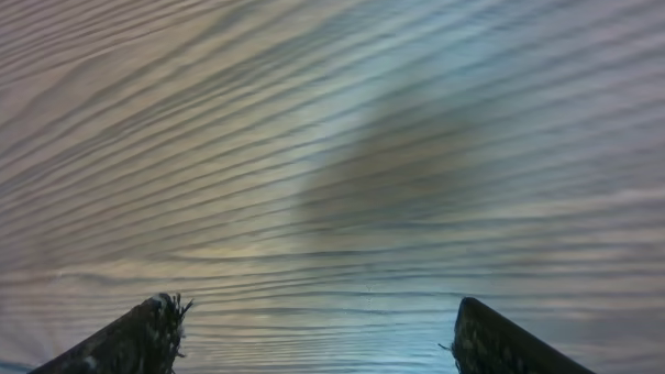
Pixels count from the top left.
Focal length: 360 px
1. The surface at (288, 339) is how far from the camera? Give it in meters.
About 0.198 meters from the camera.
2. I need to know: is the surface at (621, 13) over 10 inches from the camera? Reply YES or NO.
NO
